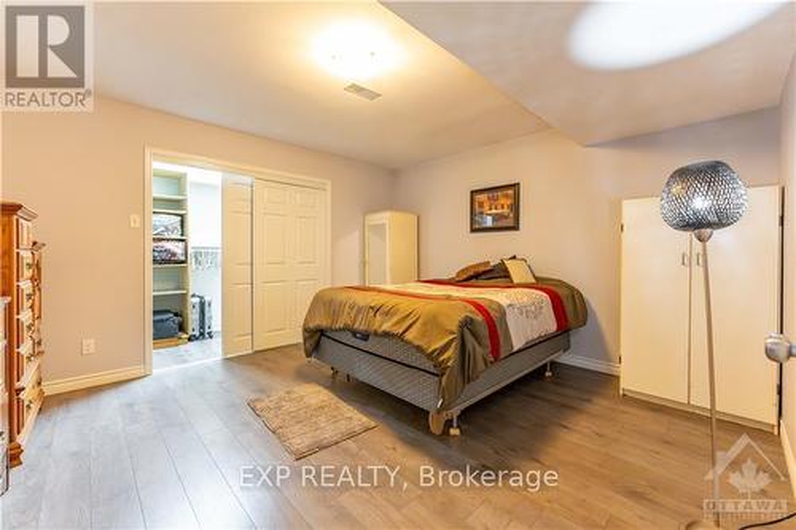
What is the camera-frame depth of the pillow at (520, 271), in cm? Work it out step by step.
Edge pixels: (504, 260), (536, 282)
Actual size across the view ≈ 39.1 cm
Size in the image = √((536 − 504)² + (282 − 260)²) = 39 px
Focal length ≈ 340 px
Depth = focal length × actual size / size in the image = 340 × 39.1 / 39 = 340.9 cm
